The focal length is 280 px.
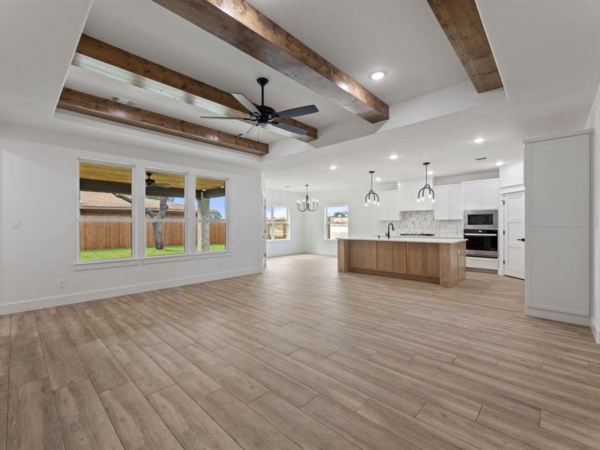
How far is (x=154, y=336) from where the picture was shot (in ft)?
10.3

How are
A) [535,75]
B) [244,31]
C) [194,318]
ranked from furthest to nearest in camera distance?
[194,318]
[535,75]
[244,31]

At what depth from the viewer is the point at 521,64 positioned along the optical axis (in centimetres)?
267

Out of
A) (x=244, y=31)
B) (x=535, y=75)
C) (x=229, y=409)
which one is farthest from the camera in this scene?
(x=535, y=75)

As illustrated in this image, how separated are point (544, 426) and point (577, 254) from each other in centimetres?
272

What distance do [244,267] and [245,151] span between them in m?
2.87

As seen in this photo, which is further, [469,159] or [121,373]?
[469,159]

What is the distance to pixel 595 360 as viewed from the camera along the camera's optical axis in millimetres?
2600

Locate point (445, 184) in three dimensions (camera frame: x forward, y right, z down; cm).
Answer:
(843, 426, -118)

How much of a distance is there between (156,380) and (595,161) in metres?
5.06

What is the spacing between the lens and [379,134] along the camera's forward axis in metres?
4.55

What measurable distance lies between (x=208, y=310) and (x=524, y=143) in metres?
4.93

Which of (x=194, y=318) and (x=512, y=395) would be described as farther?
(x=194, y=318)

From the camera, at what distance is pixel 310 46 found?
9.38 ft

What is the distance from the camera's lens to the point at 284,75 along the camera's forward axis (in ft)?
10.5

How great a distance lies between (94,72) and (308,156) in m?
3.87

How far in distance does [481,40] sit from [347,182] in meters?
7.31

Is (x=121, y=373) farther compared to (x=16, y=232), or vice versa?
(x=16, y=232)

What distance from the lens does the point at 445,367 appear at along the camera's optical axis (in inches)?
96.9

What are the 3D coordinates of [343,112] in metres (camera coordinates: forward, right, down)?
(4.52, 0.69, -1.79)

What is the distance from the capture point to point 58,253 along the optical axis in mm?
4430

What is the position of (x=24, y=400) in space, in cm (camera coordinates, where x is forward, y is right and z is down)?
(200, -198, 125)

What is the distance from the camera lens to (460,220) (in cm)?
826
